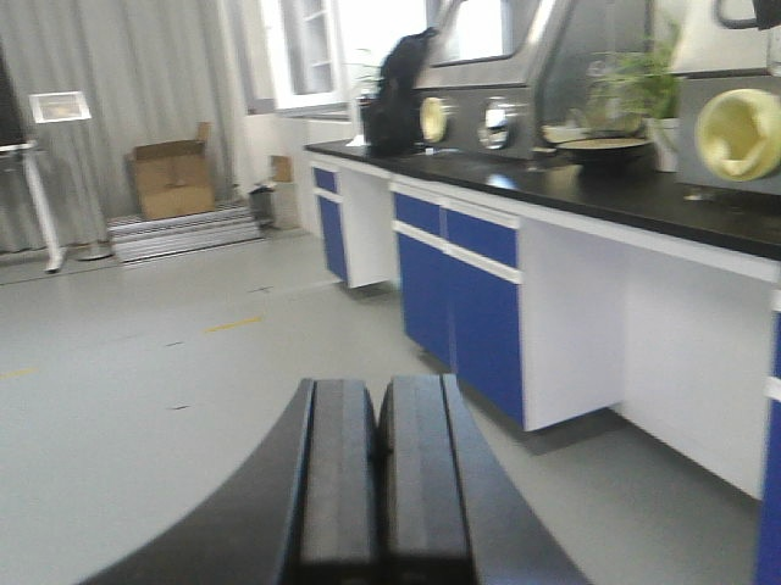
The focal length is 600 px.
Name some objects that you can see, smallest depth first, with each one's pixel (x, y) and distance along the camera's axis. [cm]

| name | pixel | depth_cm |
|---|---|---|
| yellow round fixture | [738, 131] | 102.4 |
| green potted plant | [643, 84] | 141.1 |
| black shallow bowl | [605, 154] | 145.5 |
| blue and white cabinet | [461, 277] | 180.3 |
| yellow round fixture | [433, 116] | 207.5 |
| black bag | [392, 127] | 223.1 |
| blue and white cabinet | [354, 204] | 281.6 |

